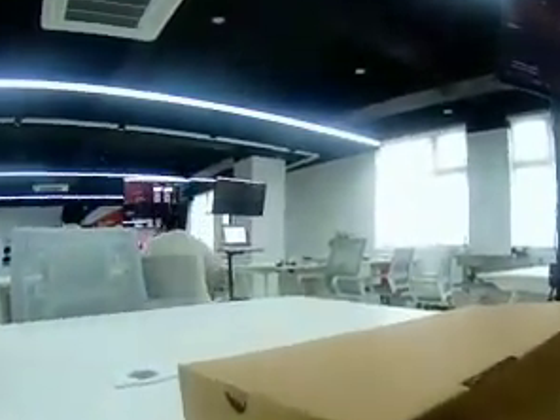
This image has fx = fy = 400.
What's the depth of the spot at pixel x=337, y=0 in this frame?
about 274.7 centimetres
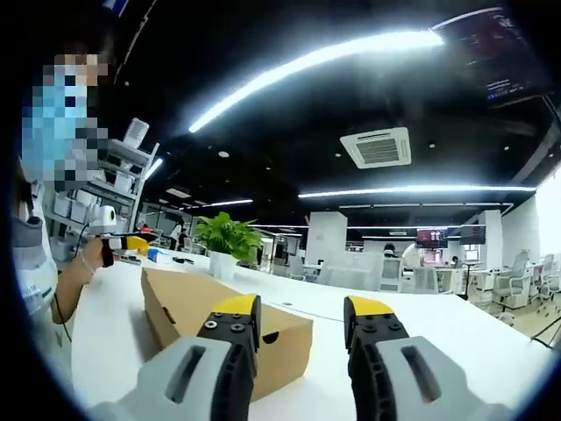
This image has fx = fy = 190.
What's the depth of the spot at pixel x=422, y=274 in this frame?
about 217.2 centimetres
